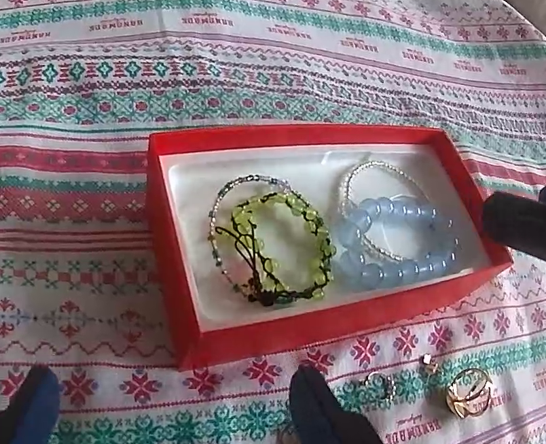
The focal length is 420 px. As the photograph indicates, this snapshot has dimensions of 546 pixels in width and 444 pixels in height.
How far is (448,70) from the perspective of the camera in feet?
1.293

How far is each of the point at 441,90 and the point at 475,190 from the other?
0.631 ft

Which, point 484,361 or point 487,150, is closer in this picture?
point 484,361

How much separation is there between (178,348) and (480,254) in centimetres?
17.3

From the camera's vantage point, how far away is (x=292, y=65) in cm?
30.5

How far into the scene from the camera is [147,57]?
0.258m

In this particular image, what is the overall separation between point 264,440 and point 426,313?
123 millimetres

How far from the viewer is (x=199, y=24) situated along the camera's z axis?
0.298 metres

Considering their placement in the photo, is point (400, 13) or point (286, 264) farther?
point (400, 13)

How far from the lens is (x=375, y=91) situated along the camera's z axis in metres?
0.337

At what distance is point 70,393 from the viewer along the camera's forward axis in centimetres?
15.2

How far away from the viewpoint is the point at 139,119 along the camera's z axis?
9.25 inches

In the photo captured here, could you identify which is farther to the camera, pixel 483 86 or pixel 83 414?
pixel 483 86

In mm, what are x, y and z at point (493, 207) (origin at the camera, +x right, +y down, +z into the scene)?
(85, -7, 143)

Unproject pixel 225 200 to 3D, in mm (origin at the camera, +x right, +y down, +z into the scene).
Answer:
(-21, -10, 186)

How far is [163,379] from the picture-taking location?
17.0cm

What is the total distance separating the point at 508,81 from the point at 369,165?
31.7 centimetres

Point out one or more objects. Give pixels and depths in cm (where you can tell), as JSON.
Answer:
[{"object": "blue bead bracelet", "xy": [399, 242]}, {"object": "green bracelet", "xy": [274, 249]}, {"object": "red box", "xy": [190, 310], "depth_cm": 14.3}]
